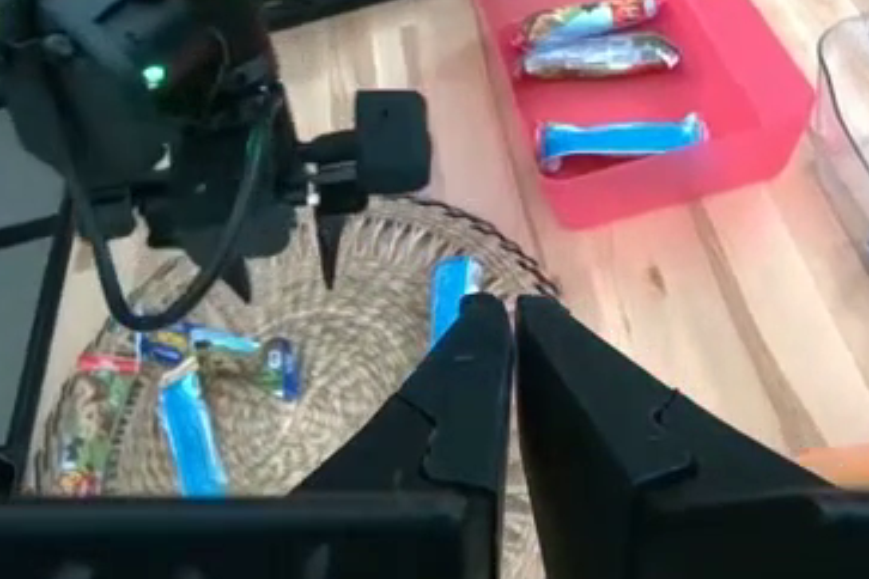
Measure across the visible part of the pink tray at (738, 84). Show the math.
True size: about 19.9 cm
Edges: (510, 101), (767, 26)
Size in pixels = sqrt((767 - 510)^2 + (101 - 26)^2) = 268 px
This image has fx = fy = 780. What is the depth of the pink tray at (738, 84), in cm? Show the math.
Depth = focal length * true size / size in pixels = 780 * 19.9 / 268 = 57.9 cm
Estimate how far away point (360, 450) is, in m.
0.064
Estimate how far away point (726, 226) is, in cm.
52.3
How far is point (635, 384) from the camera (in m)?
0.078
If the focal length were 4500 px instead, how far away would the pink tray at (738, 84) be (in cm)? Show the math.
Depth = focal length * true size / size in pixels = 4500 * 19.9 / 268 = 334.1 cm
